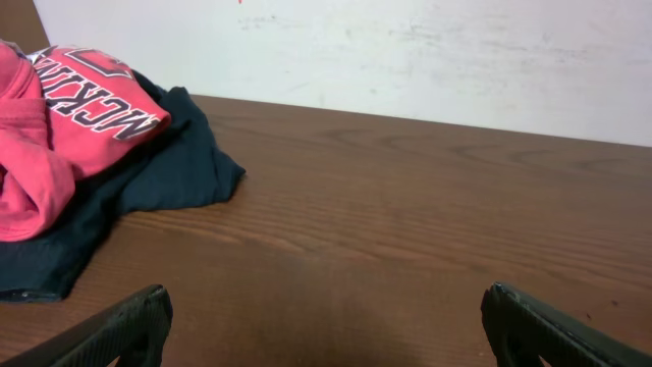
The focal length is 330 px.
Toward which side edge of the image should the fabric at [37, 181] be moved to line up with the gripper?
A. left B. right
Answer: B. right
Hey, is the cloth at [153, 181] off to the right of your fingertips?
A. Yes B. No
Answer: B. No
